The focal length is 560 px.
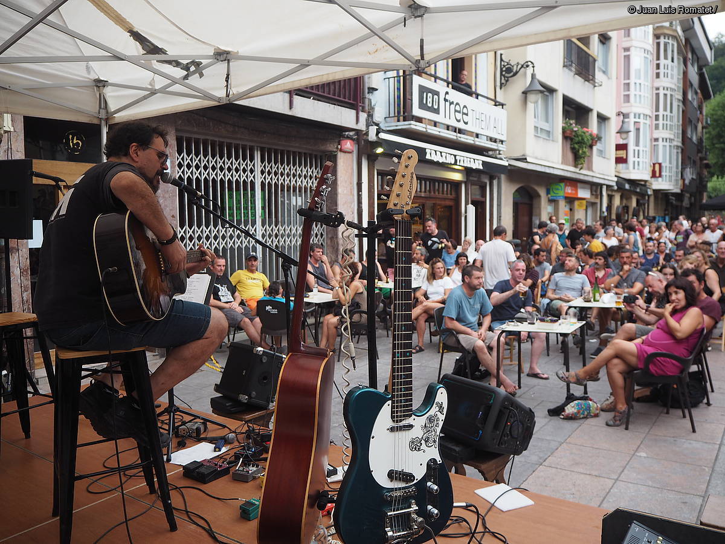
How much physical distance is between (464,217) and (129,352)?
12.6 m

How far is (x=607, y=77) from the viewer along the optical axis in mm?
21906

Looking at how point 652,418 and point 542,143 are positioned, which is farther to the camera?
point 542,143

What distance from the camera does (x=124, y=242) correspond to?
2123mm

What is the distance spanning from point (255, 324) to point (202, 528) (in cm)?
475

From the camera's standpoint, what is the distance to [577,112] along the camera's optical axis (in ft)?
68.5

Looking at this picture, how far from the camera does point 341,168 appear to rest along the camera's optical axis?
10102mm

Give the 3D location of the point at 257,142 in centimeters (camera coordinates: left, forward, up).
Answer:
(163, 871, 199)

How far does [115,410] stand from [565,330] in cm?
457

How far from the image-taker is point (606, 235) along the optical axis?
485 inches

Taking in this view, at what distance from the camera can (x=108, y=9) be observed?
3.95 meters

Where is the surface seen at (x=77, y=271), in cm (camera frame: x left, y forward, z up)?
(115, 227, 0)

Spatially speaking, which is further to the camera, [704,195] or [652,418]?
[704,195]

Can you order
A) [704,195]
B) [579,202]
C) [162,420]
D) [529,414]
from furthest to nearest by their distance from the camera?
[704,195] > [579,202] > [162,420] > [529,414]

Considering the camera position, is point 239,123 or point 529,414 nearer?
point 529,414

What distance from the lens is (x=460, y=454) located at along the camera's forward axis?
3061 mm

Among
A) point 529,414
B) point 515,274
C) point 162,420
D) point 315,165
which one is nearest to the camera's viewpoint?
point 529,414

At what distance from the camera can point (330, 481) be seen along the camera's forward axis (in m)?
2.96

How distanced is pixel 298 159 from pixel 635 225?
907cm

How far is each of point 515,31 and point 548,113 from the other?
1528 centimetres

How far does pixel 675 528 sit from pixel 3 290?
20.4 feet

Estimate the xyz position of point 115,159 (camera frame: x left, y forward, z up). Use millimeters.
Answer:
(1112, 2535, 507)

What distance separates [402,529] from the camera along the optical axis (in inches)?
86.9
